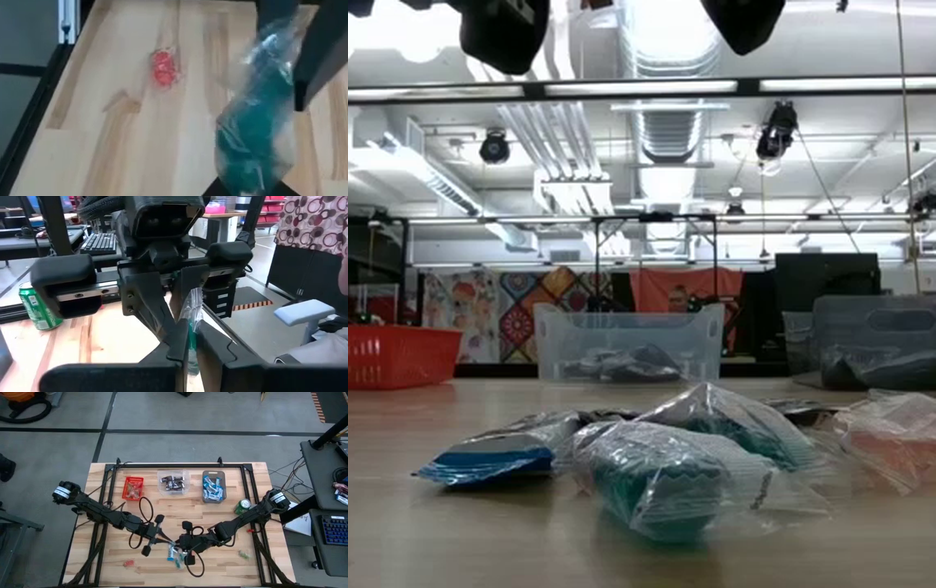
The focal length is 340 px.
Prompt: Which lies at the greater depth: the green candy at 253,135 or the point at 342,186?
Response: point at 342,186

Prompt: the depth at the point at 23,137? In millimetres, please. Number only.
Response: 350

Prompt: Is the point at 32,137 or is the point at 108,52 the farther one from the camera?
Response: point at 108,52

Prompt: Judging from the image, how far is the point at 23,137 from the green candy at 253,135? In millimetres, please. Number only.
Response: 316

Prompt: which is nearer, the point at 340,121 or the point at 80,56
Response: point at 340,121

